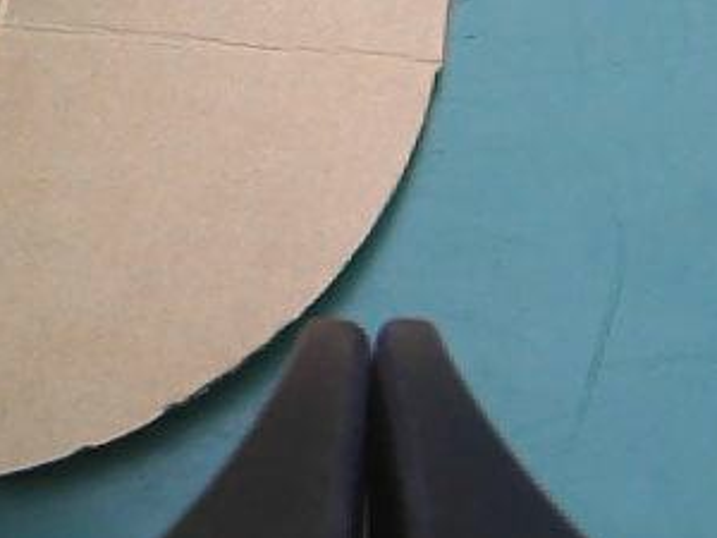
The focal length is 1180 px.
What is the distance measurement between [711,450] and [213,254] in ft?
0.328

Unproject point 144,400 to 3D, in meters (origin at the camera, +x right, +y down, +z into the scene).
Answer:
(-0.040, 0.024, 0.228)

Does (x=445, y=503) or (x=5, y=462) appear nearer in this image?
(x=445, y=503)

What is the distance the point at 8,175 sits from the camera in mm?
241

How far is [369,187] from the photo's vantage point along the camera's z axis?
23.9 cm

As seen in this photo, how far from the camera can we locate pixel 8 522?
224mm

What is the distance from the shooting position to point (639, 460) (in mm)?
223

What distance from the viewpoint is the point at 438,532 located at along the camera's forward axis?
84mm

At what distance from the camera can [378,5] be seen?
0.819 feet

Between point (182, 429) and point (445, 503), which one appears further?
point (182, 429)

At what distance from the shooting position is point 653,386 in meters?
0.226

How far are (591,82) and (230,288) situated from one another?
8.6cm

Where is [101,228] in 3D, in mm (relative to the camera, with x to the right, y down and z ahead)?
(-51, -8, 237)

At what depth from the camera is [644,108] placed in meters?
0.242

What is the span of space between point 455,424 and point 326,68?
15.8 cm

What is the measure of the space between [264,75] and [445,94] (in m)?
0.039

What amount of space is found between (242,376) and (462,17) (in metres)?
0.088

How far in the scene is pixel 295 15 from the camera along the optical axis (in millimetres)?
250

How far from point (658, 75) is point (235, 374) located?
106mm

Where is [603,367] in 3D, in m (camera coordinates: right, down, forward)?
(0.046, 0.018, 0.228)

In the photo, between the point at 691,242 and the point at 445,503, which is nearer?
the point at 445,503
